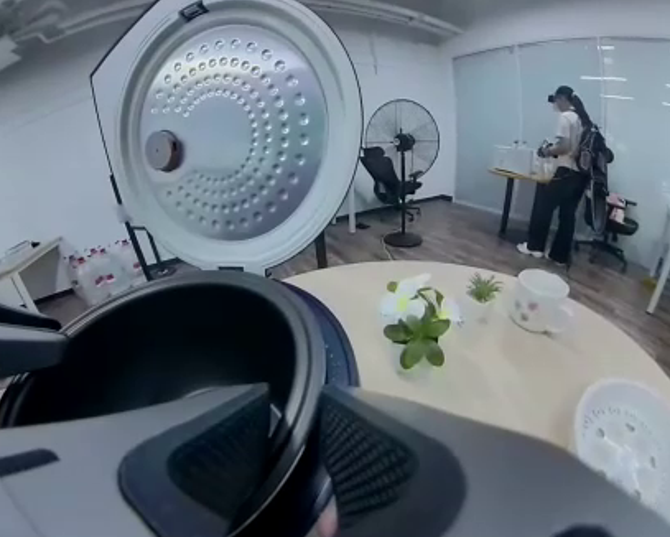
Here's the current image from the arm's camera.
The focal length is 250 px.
Query: Estimate the distance from the camera to pixel (386,242). Give it in meters.
Result: 2.71 m
Query: For this image, determine the depth of pixel (114,294). Give it in meters.
Result: 2.01 m
Query: Report the point-to-point distance between pixel (512,139) and pixel (165,371). Give it in meters.
Result: 4.16 m
Query: between pixel (506,348) and pixel (512,139) which is further from camera
Result: pixel (512,139)
Query: Has pixel (417,185) got more than 7 m of space between it and the camera?
Result: no
Query: Guess how far pixel (458,295) is from the lens. Give it in meters.
Result: 0.54 m
